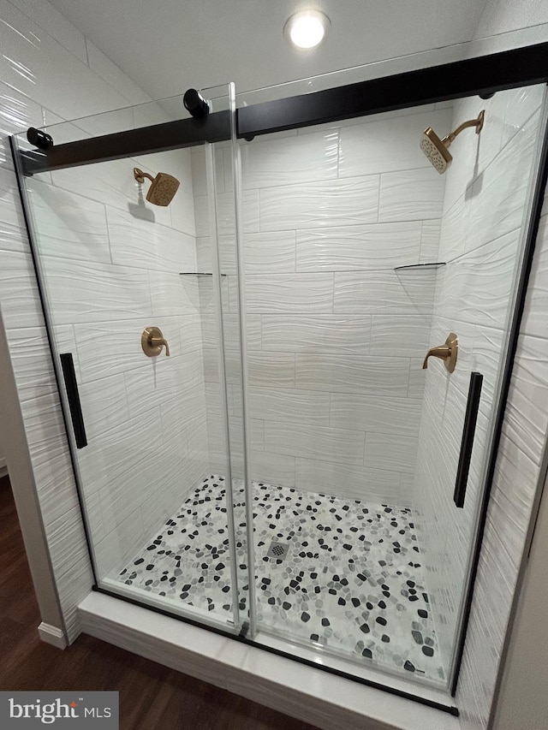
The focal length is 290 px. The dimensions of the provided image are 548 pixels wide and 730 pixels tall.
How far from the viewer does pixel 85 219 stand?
1.07 metres

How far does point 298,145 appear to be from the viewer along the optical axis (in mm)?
1425

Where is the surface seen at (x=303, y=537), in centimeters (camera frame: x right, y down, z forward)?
(15, 89, 150)

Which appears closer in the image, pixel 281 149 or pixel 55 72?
pixel 55 72

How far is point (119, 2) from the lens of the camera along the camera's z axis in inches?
35.5

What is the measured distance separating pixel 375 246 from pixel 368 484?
133cm

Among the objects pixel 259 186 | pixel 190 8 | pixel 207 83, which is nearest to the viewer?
pixel 190 8

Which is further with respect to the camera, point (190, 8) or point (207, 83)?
point (207, 83)

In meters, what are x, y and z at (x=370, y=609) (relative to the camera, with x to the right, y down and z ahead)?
(0.38, 0.96, 1.14)

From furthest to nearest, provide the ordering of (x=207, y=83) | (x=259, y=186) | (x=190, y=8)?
1. (x=259, y=186)
2. (x=207, y=83)
3. (x=190, y=8)

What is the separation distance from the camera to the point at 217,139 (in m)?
0.74

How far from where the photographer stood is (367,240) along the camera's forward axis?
1443 mm

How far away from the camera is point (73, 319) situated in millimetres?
1042

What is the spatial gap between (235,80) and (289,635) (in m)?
2.18

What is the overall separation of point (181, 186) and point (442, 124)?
1.07m

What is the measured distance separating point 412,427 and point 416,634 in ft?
2.80

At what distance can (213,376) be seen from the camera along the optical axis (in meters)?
1.10

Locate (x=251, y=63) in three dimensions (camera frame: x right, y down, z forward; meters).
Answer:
(-0.09, -1.18, 1.14)

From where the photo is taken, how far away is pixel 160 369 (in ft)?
4.75

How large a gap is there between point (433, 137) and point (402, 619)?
175cm

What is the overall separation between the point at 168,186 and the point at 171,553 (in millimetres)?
1668

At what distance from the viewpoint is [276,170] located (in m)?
1.48

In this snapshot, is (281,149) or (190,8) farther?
(281,149)
